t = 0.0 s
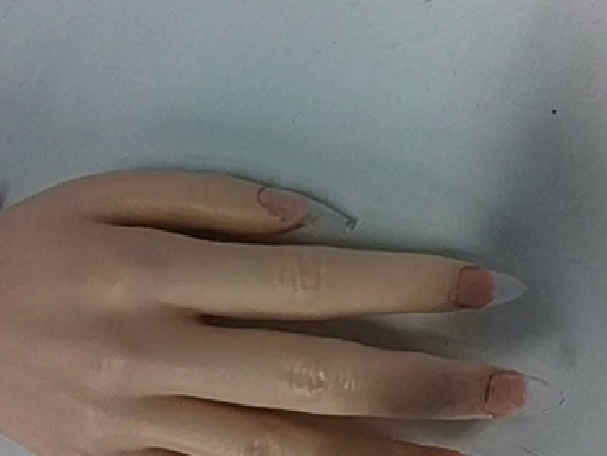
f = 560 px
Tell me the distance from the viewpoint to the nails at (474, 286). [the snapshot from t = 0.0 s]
5.0 inches.
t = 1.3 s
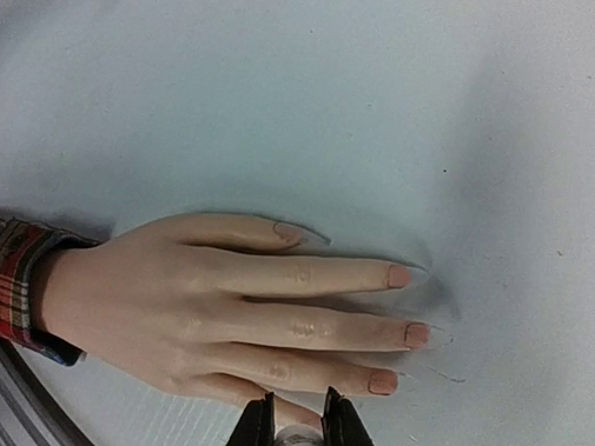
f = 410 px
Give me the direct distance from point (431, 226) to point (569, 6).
6.6 inches.
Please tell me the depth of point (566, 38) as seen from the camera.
7.0 inches.
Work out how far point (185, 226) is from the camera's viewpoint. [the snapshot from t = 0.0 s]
5.8 inches.
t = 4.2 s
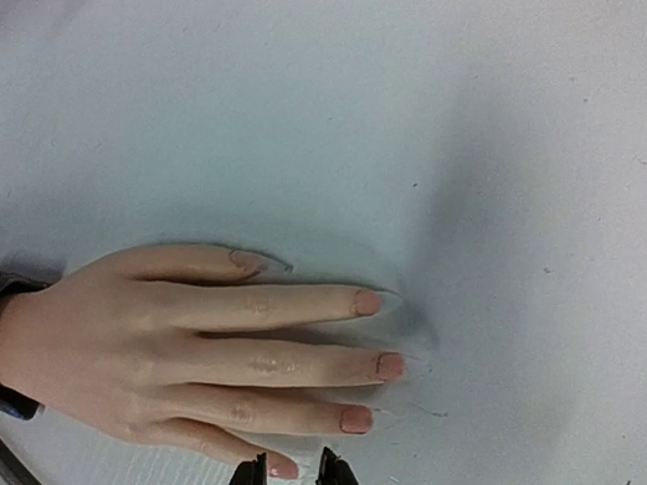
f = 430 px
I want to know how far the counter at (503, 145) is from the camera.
7.1 inches.
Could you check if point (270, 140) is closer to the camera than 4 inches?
No.
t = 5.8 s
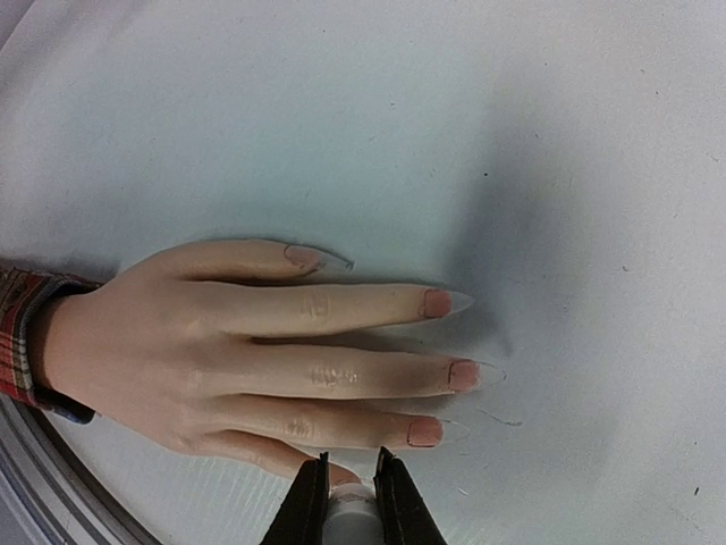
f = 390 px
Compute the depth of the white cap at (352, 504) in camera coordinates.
3.0 inches.
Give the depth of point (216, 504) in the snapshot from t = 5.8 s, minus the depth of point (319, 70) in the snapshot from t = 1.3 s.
-2.5 inches.
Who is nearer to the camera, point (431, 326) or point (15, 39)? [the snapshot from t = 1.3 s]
Point (431, 326).
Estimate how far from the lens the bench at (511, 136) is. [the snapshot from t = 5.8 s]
5.8 inches.
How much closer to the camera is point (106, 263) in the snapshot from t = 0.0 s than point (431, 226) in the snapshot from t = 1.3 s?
1.8 inches.
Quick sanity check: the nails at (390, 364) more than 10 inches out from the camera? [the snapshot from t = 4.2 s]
No.
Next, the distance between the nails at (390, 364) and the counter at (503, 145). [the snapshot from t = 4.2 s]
4.3 inches.
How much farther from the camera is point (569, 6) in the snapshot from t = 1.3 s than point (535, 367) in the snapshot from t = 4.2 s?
1.1 inches.
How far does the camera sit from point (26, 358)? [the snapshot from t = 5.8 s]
5.1 inches.
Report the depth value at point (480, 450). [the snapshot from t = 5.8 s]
5.1 inches.
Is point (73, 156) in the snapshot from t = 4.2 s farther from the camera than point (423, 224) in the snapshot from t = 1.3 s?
Yes.
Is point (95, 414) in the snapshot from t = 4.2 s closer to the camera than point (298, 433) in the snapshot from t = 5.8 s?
No.
